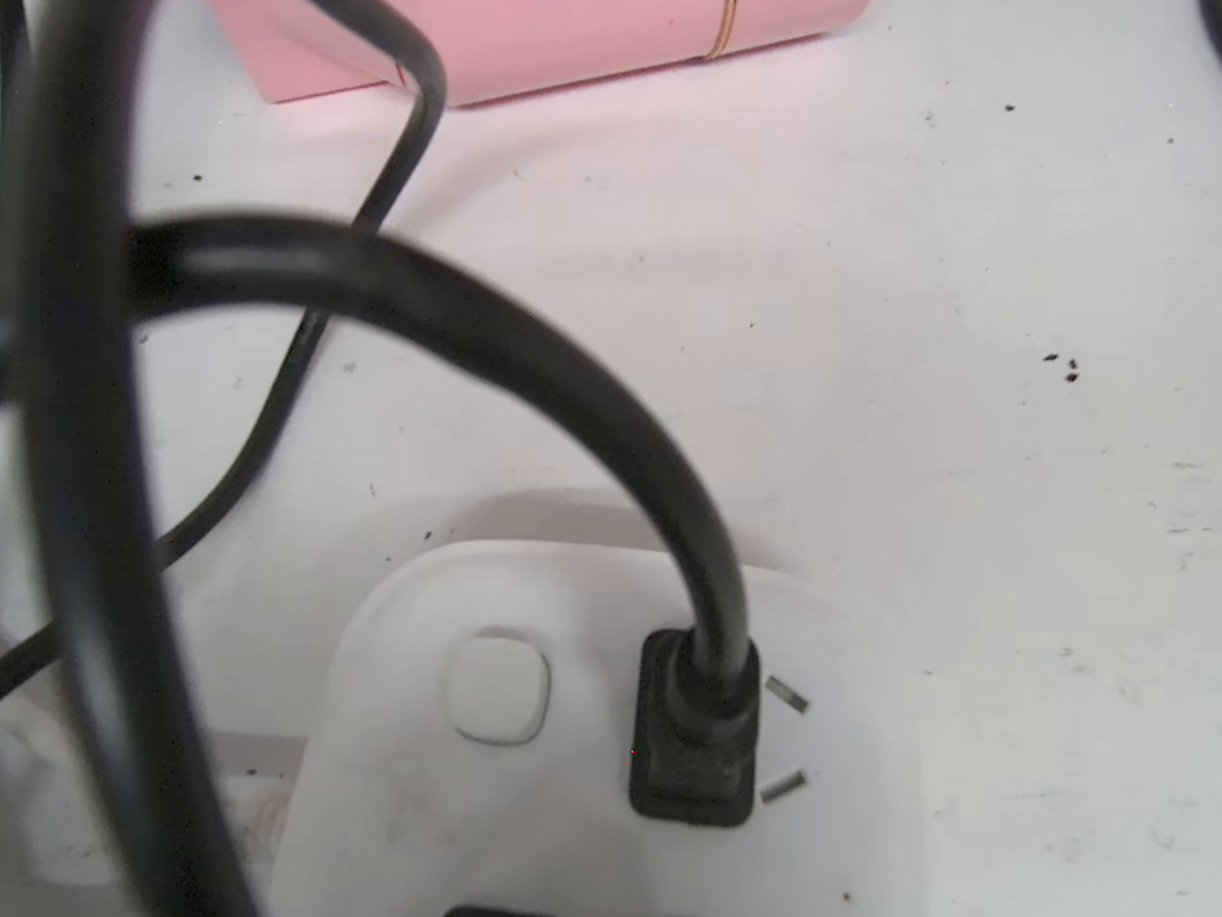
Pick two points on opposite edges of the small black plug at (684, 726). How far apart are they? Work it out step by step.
Actual span ≈ 1.8 cm
Edges: (634, 722), (756, 733)
Span in the image = √((756 − 634)² + (733 − 722)²) = 122 px
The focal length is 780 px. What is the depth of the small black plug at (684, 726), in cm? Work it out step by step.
Depth = focal length × actual span / span in the image = 780 × 1.8 / 122 = 11.5 cm
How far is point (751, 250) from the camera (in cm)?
19.0
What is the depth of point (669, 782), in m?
0.11
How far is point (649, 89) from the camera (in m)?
0.21
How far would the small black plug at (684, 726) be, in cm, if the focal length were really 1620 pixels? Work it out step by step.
Depth = focal length × actual span / span in the image = 1620 × 1.8 / 122 = 23.9 cm
